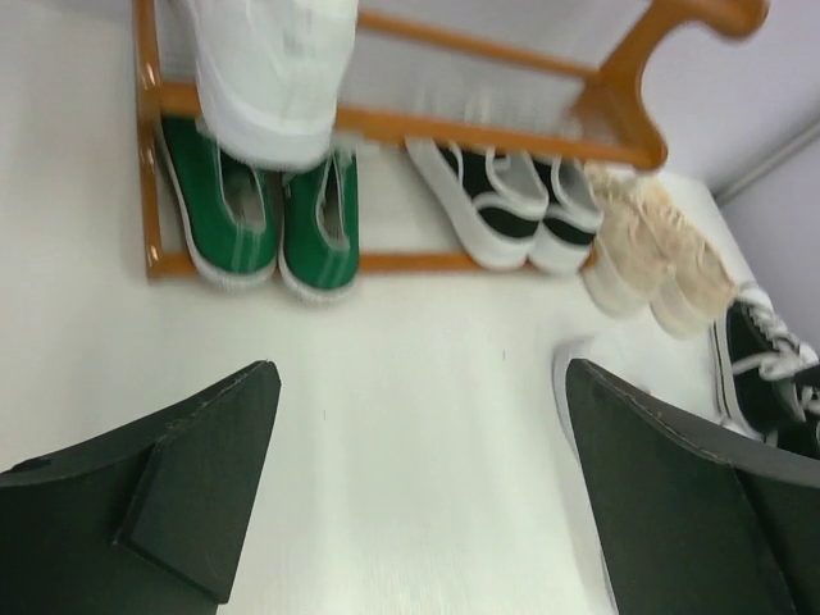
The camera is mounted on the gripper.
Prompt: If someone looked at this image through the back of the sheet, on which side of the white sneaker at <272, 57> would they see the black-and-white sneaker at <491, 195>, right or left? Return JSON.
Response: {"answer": "left"}

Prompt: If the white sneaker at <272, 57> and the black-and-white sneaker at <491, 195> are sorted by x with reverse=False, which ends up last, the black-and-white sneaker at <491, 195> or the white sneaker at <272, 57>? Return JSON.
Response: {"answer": "the black-and-white sneaker"}

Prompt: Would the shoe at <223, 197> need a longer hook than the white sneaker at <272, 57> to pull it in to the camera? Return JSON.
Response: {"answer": "yes"}

